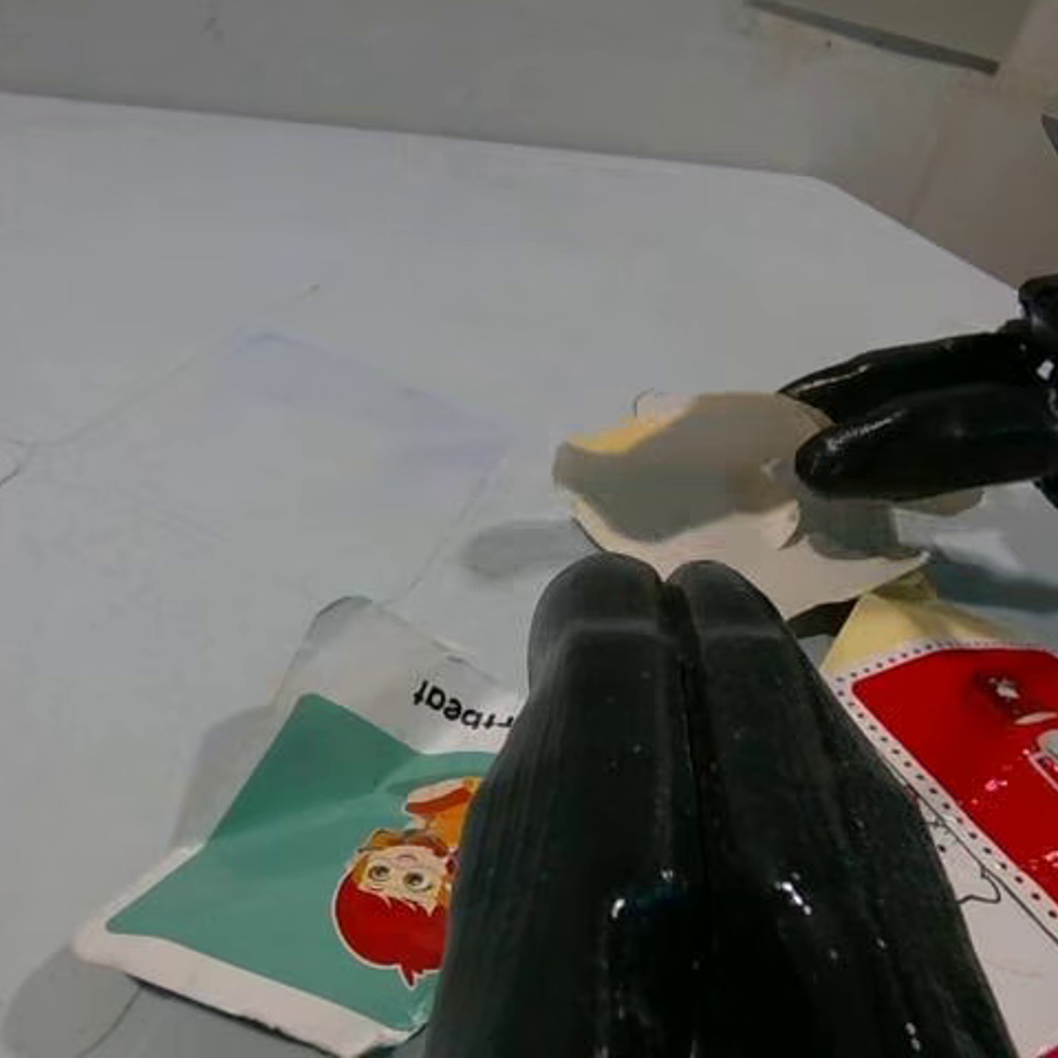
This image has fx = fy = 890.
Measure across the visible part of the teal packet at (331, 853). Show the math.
Actual size ≈ 7.9 cm
Endpoints: (228, 1012), (458, 659)
Apparent size = √((458 − 228)² + (1012 − 659)²) = 421 px
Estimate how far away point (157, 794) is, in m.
0.163
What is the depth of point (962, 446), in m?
0.227
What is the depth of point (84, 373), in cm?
27.5
